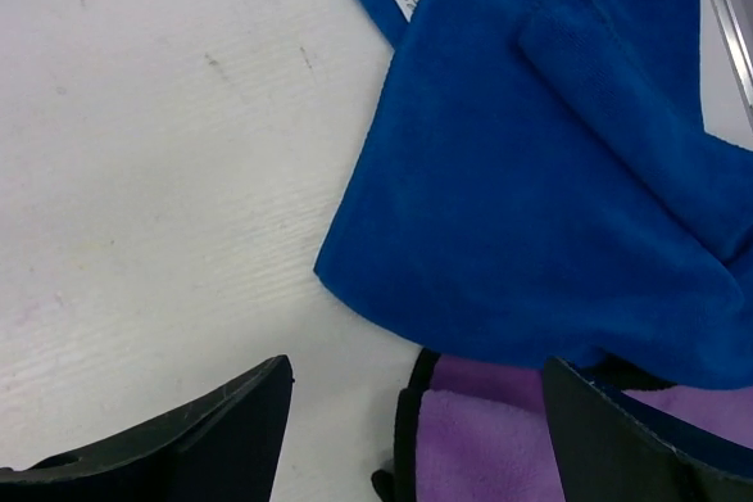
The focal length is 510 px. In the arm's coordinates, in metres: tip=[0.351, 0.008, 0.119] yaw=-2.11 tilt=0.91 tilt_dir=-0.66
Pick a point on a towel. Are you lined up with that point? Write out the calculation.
Towel: pixel (475, 500)
Where the gripper would land if lowered straight down: (386, 350)
Gap right in the picture ≈ 0.035 m
Gap up in the picture ≈ -0.062 m
Picture right, in the arm's axes = (cos(yaw), sin(yaw)) = (cos(-2.11), sin(-2.11)) = (-0.513, -0.858)
Picture up, in the arm's axes = (-sin(yaw), cos(yaw)) = (0.858, -0.513)
Move = gap right * picture right + gap up * picture up = 0.035 * (-0.513, -0.858) + (-0.062) * (0.858, -0.513) = (-0.071, 0.002) m
New position = tip + move = (0.351, 0.008) + (-0.071, 0.002) = (0.280, 0.010) m
Length of the move = sqrt((-0.071)^2 + 0.002^2) = 0.071 m
Lined up (within 0.02 m)? 0.071 >= 0.02, so no
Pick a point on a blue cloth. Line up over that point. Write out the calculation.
Blue cloth: pixel (543, 206)
Where the gripper would land if lowered straight down: (386, 350)
Gap right in the picture ≈ 0.069 m
Gap up in the picture ≈ 0.067 m
Picture right, in the arm's axes = (cos(yaw), sin(yaw)) = (cos(-2.11), sin(-2.11)) = (-0.513, -0.858)
Picture up, in the arm's axes = (-sin(yaw), cos(yaw)) = (0.858, -0.513)
Move = gap right * picture right + gap up * picture up = 0.069 * (-0.513, -0.858) + 0.067 * (0.858, -0.513) = (0.022, -0.094) m
New position = tip + move = (0.351, 0.008) + (0.022, -0.094) = (0.373, -0.086) m
Length of the move = sqrt(0.022^2 + (-0.094)^2) = 0.097 m
Lined up before moving (within 0.02 m)? 0.097 >= 0.02, so no
